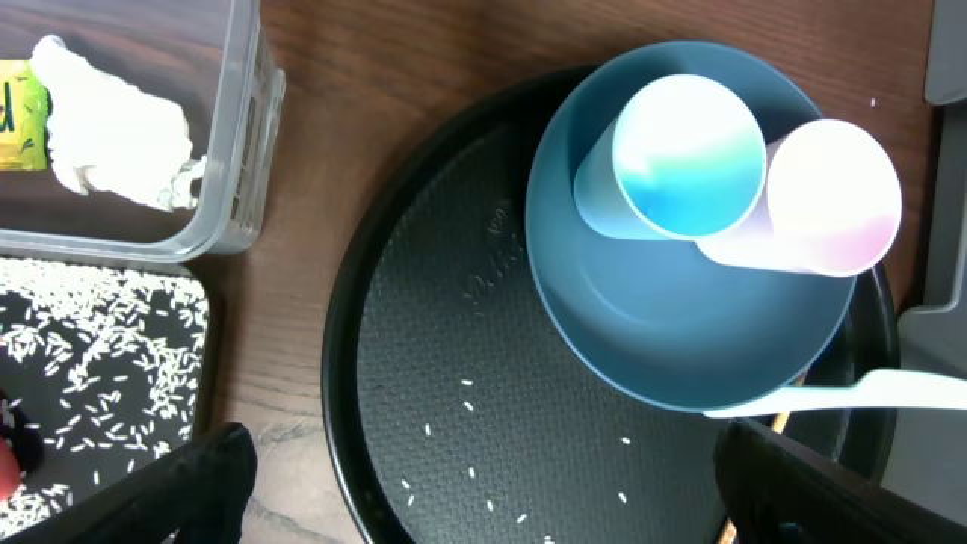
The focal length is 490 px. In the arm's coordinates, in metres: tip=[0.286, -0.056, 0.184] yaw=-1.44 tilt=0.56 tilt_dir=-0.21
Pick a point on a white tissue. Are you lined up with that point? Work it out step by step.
White tissue: pixel (118, 144)
Where the gripper would land: (418, 353)
Error right in the picture ≈ -0.147 m
Error up in the picture ≈ 0.103 m
Picture right, in the arm's axes = (cos(yaw), sin(yaw)) = (cos(-1.44), sin(-1.44)) = (0.130, -0.991)
Picture up, in the arm's axes = (-sin(yaw), cos(yaw)) = (0.991, 0.130)
Move = error right × picture right + error up × picture up = -0.147 × (0.130, -0.991) + 0.103 × (0.991, 0.130) = (0.083, 0.159) m
Target = tip + move = (0.286, -0.056) + (0.083, 0.159) = (0.369, 0.103) m
Length of the move = √(0.083² + 0.159²) = 0.179 m
Lined up (within 0.02 m)? 0.179 ≥ 0.02, so no
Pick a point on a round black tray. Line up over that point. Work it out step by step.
Round black tray: pixel (438, 322)
Where the gripper would land: (418, 353)
Error right in the picture ≈ 0.011 m
Error up in the picture ≈ 0.017 m
Picture right, in the arm's axes = (cos(yaw), sin(yaw)) = (cos(-1.44), sin(-1.44)) = (0.130, -0.991)
Picture up, in the arm's axes = (-sin(yaw), cos(yaw)) = (0.991, 0.130)
Move = error right × picture right + error up × picture up = 0.011 × (0.130, -0.991) + 0.017 × (0.991, 0.130) = (0.018, -0.009) m
Target = tip + move = (0.286, -0.056) + (0.018, -0.009) = (0.304, -0.065) m
Length of the move = √(0.018² + (-0.009)²) = 0.02012 m
Already lined up (within 0.02 m)? 0.02012 ≥ 0.02, so no
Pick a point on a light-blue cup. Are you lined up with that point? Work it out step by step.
Light-blue cup: pixel (670, 179)
Where the gripper would land: (418, 353)
Error right in the picture ≈ 0.132 m
Error up in the picture ≈ 0.096 m
Picture right, in the arm's axes = (cos(yaw), sin(yaw)) = (cos(-1.44), sin(-1.44)) = (0.130, -0.991)
Picture up, in the arm's axes = (-sin(yaw), cos(yaw)) = (0.991, 0.130)
Move = error right × picture right + error up × picture up = 0.132 × (0.130, -0.991) + 0.096 × (0.991, 0.130) = (0.112, -0.118) m
Target = tip + move = (0.286, -0.056) + (0.112, -0.118) = (0.398, -0.174) m
Length of the move = √(0.112² + (-0.118)²) = 0.163 m
Lined up (within 0.02 m)? 0.163 ≥ 0.02, so no
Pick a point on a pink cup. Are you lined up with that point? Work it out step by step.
Pink cup: pixel (821, 227)
Where the gripper would land: (418, 353)
Error right in the picture ≈ 0.186 m
Error up in the picture ≈ 0.065 m
Picture right, in the arm's axes = (cos(yaw), sin(yaw)) = (cos(-1.44), sin(-1.44)) = (0.130, -0.991)
Picture up, in the arm's axes = (-sin(yaw), cos(yaw)) = (0.991, 0.130)
Move = error right × picture right + error up × picture up = 0.186 × (0.130, -0.991) + 0.065 × (0.991, 0.130) = (0.089, -0.176) m
Target = tip + move = (0.286, -0.056) + (0.089, -0.176) = (0.375, -0.232) m
Length of the move = √(0.089² + (-0.176)²) = 0.197 m
Lined up (within 0.02 m)? 0.197 ≥ 0.02, so no
